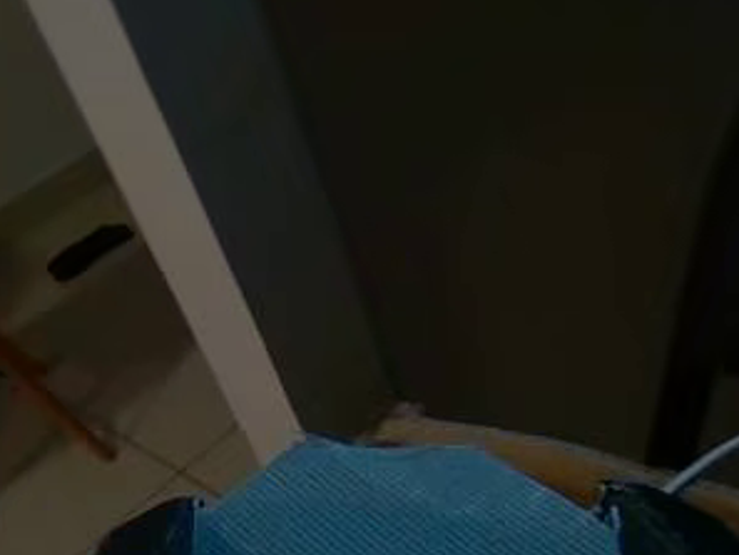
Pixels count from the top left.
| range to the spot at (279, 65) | 867 mm |
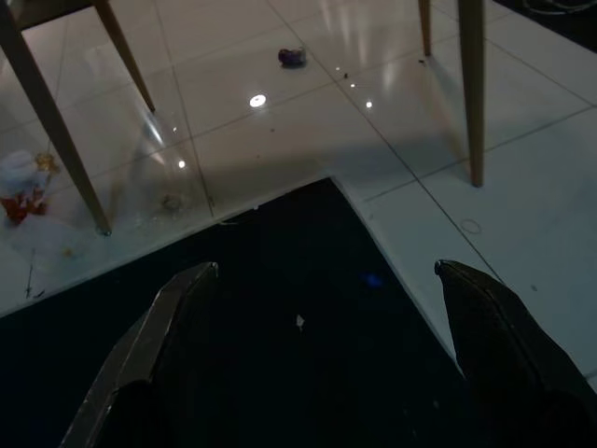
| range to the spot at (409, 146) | 1047 mm |
